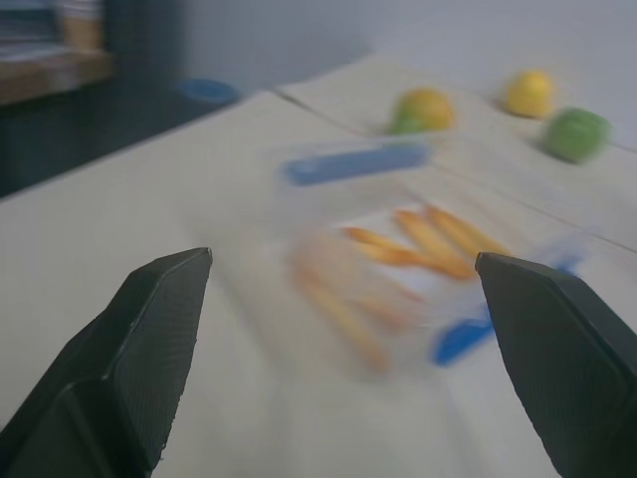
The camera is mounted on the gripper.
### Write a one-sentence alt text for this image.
A blurry view between two dark gripper fingers shows a clear container of long golden pieces on a pale table, with colorful rounded objects behind it.

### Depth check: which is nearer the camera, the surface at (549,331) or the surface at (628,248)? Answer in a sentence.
Looking at the surface at (549,331) and the surface at (628,248), what sits nearer the lens is the surface at (549,331).

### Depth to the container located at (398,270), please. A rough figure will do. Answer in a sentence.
Seen from the camera, the container located at (398,270) lies at a depth of 23 centimeters.

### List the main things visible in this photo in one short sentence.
A clear plastic container with blue clips holding long orange-yellow items, a few yellow and green rounded objects, a pale tabletop, and two dark gripper fingers.

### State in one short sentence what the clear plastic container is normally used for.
It is normally used for storing things, such as food.

